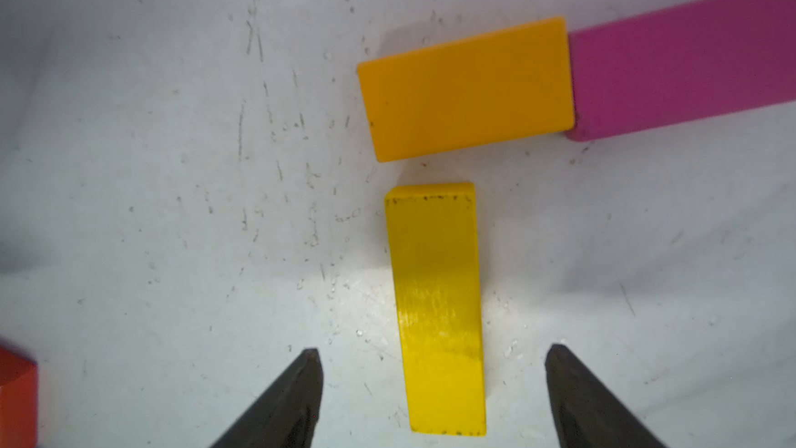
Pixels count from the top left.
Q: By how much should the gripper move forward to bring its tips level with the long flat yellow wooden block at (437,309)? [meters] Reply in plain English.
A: The approach-axis offset between the TCP and the long flat yellow wooden block at (437,309) is 0.016 m.
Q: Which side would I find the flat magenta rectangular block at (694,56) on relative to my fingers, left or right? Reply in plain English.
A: To bring the tool in line with the flat magenta rectangular block at (694,56), nudge it right.
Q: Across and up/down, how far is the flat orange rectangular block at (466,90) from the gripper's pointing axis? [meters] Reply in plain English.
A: Aligning the claw with the flat orange rectangular block at (466,90) in the gripper frame takes 0.009 m to the right and 0.072 m up.
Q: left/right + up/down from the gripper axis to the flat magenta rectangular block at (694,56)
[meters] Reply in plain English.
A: Aligning the claw with the flat magenta rectangular block at (694,56) in gripper coordinates takes 0.069 m to the right and 0.081 m up.
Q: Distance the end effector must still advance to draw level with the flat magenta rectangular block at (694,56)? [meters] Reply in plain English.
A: Only counting the approach direction, the flat magenta rectangular block at (694,56) is forward of the fingertip plane by 0.025 m.
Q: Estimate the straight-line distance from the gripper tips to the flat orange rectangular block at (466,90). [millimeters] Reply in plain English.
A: From the end effector fingertips to the flat orange rectangular block at (466,90) it is 79 mm.
